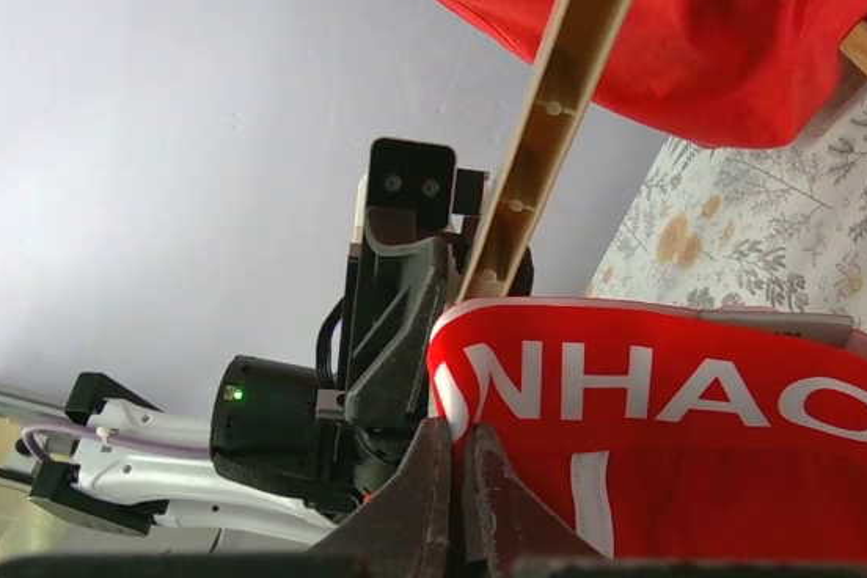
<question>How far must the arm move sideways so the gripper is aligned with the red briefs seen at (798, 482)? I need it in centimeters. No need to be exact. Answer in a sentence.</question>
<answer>Relative to the jaws, the side-to-side position of the red briefs seen at (798, 482) is 8 centimeters to the right.</answer>
